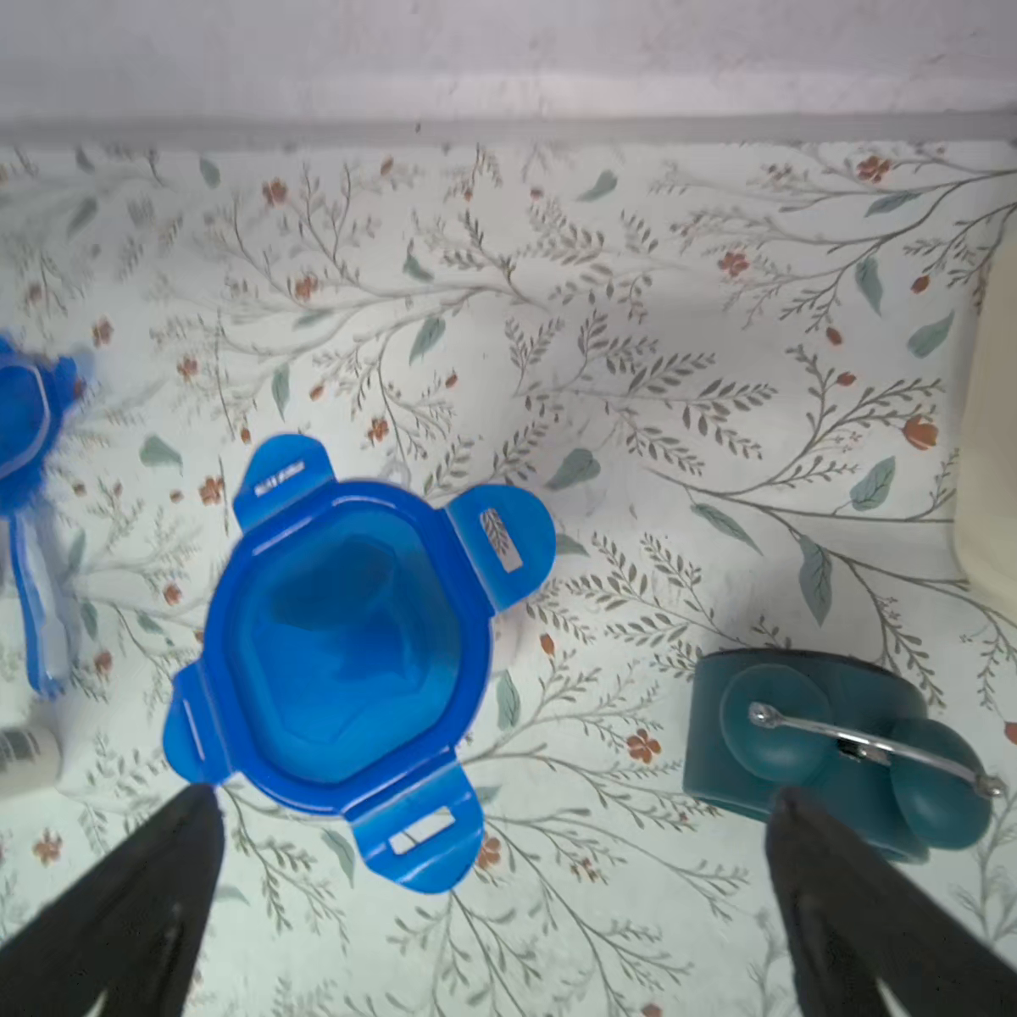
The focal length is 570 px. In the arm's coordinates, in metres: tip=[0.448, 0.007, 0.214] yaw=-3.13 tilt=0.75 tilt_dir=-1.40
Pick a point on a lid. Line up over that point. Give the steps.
Lid: pixel (329, 697)
Where the gripper would land: (556, 719)
Gap right in the picture ~ -0.056 m
Gap up in the picture ~ 0.016 m
Picture right, in the arm's axes = (cos(yaw), sin(yaw)) = (cos(-3.13), sin(-3.13)) = (-1.000, -0.012)
Picture up, in the arm's axes = (-sin(yaw), cos(yaw)) = (0.012, -1.000)
Move = gap right * picture right + gap up * picture up = -0.056 * (-1.000, -0.012) + 0.016 * (0.012, -1.000) = (0.056, -0.015) m
Target = tip + move = (0.448, 0.007) + (0.056, -0.015) = (0.504, -0.008) m
Distance to move = sqrt(0.056**2 + (-0.015)**2) = 0.058 m
Lined up already (within 0.02 m)? 0.058 >= 0.02, so no
